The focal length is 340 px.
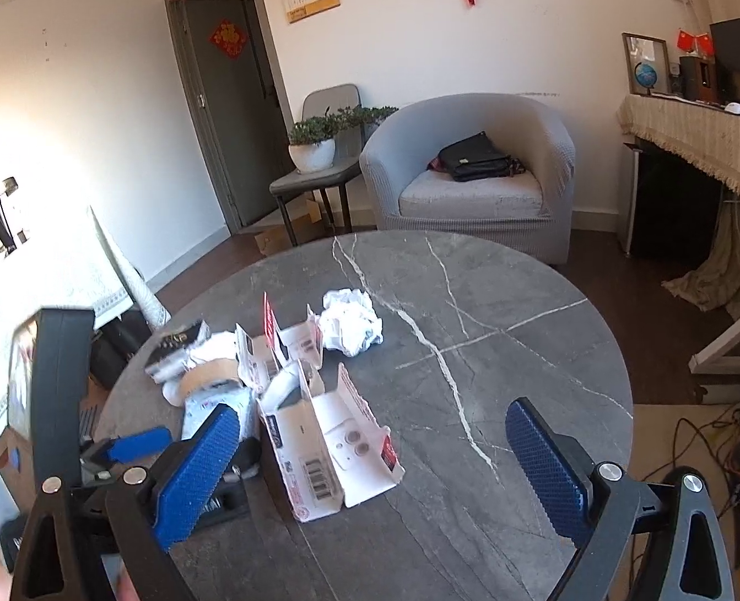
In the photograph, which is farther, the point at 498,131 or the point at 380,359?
the point at 498,131

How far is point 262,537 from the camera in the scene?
14.8 centimetres

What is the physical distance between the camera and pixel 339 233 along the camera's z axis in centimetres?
192.0

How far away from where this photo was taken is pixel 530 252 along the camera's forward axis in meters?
1.020

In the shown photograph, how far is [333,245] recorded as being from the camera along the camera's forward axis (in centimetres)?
45.6

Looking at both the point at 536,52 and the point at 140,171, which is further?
the point at 140,171

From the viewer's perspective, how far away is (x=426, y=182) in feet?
3.864

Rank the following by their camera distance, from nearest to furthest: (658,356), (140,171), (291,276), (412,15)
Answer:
(291,276) → (658,356) → (412,15) → (140,171)

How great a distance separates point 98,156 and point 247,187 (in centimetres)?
125.7

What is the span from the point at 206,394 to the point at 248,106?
2.798 meters

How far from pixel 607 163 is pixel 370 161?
1.140m

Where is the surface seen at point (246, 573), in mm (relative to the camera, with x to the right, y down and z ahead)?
(-67, 147, 129)

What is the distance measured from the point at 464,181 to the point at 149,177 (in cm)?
194.3

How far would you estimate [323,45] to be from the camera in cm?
138.8

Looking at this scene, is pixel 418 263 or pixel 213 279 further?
pixel 213 279

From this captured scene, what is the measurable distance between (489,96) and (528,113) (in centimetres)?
30.1

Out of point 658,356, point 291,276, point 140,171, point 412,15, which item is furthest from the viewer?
point 140,171

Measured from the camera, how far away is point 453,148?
4.230 ft

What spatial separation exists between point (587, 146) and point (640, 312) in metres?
0.822

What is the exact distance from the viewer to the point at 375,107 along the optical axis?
1511mm

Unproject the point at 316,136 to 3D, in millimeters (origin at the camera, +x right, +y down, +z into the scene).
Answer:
(-225, -685, 1282)

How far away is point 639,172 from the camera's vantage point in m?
0.944

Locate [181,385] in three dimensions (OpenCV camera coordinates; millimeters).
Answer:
(-144, 64, 224)
